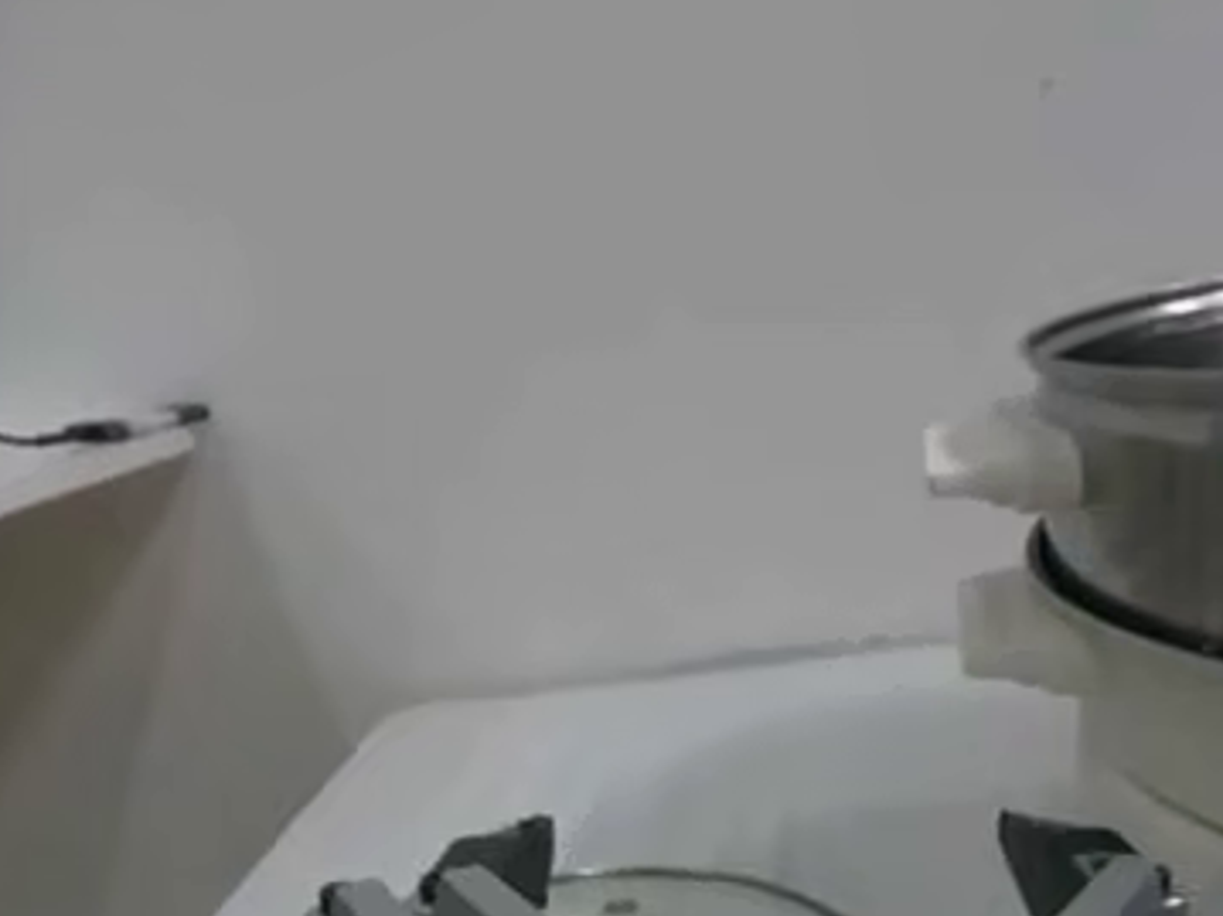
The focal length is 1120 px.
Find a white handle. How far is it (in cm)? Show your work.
Position in the image: (1003, 458)
Edge pixels: (924, 456), (1078, 456)
Span in pixels = 1078 - 924 = 154 px
Actual span ≈ 4.6 cm
Distance = focal length · actual span / span in pixels = 1120 · 4.6 / 154 = 33.5 cm
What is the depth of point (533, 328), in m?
0.68
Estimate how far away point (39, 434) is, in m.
0.73
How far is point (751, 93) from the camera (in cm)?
63.3
